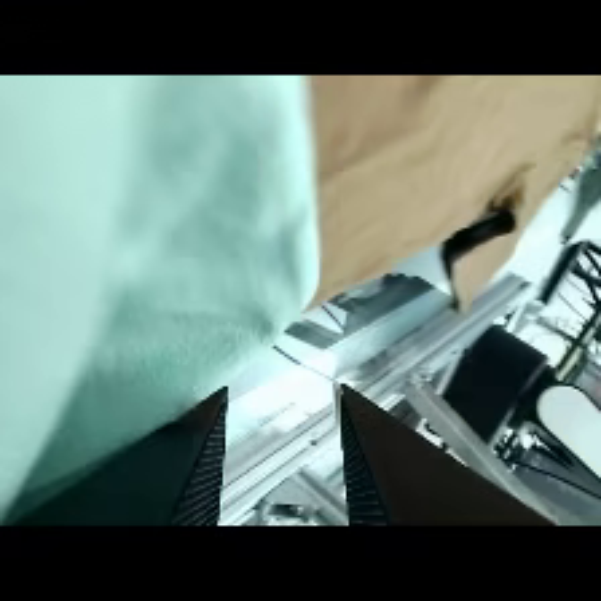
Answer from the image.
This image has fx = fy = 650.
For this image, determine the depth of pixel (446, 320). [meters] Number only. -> 0.641
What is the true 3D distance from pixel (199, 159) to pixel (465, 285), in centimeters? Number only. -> 40.9
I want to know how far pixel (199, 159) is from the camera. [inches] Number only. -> 9.0
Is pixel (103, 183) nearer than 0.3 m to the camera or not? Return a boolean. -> true
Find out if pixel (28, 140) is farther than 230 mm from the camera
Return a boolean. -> false
